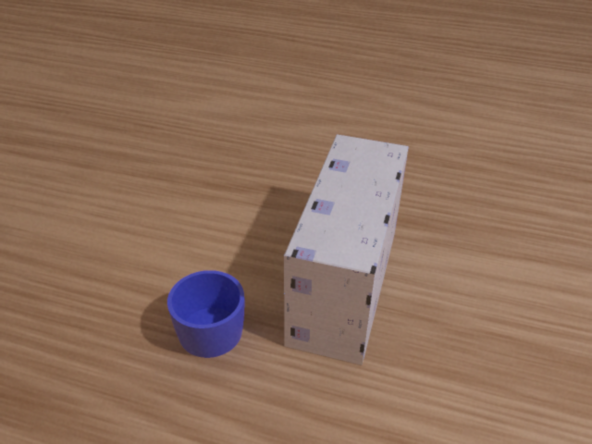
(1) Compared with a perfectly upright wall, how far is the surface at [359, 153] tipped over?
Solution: ~90°
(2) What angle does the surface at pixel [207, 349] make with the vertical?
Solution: ~7°
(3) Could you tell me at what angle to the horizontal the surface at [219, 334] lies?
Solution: ~86°
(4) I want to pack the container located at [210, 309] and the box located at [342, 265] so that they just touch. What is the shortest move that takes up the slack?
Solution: ~30 millimeters
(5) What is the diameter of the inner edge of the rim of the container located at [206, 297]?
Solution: ~48 millimeters
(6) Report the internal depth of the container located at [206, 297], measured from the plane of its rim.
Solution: ~35 millimeters
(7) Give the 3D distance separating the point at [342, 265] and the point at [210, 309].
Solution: ~138 millimeters
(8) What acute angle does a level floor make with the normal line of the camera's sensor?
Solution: ~41°
